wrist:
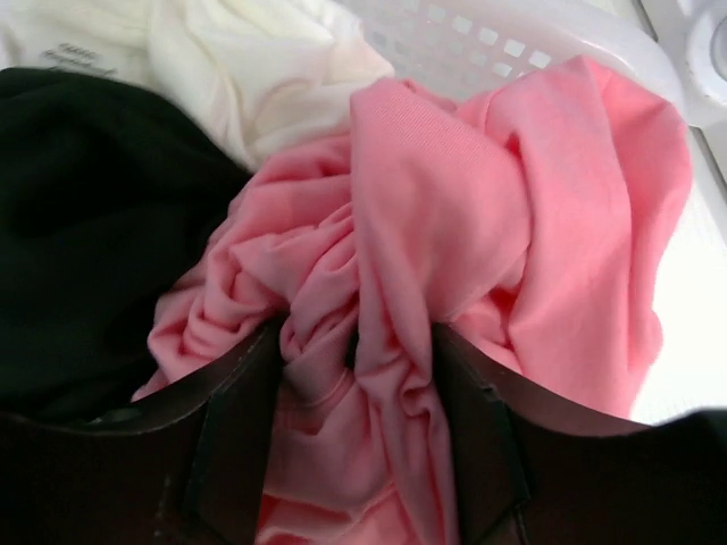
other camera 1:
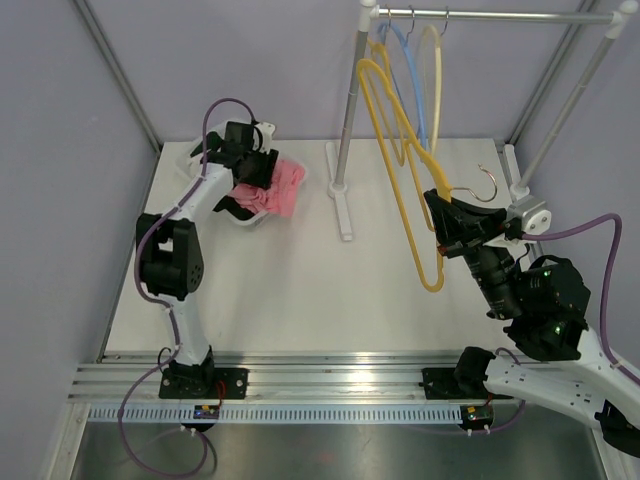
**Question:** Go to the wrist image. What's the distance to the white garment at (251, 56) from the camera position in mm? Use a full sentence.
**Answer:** Looking through the camera, the white garment at (251, 56) is about 143 mm away.

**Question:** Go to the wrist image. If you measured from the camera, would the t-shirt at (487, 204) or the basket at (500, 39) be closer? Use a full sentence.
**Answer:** Weighing the t-shirt at (487, 204) against the basket at (500, 39) for camera distance, the nearer is the t-shirt.

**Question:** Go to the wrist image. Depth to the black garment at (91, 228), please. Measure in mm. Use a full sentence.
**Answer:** From where the picture was taken, the black garment at (91, 228) is about 121 mm away.

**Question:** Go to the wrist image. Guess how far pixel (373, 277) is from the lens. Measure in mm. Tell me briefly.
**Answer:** The camera depth at pixel (373, 277) is 112 mm.

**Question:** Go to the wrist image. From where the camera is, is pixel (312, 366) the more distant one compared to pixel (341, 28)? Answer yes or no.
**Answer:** No.

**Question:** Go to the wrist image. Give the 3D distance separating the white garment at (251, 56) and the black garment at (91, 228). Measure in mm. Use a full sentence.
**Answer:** Going straight from the white garment at (251, 56) to the black garment at (91, 228) covers 73 mm.

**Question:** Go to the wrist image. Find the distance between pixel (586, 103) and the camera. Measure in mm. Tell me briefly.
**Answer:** The range from the camera to pixel (586, 103) is 130 mm.

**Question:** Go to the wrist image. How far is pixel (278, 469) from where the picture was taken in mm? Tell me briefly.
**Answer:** In camera coordinates, pixel (278, 469) has a depth of 124 mm.

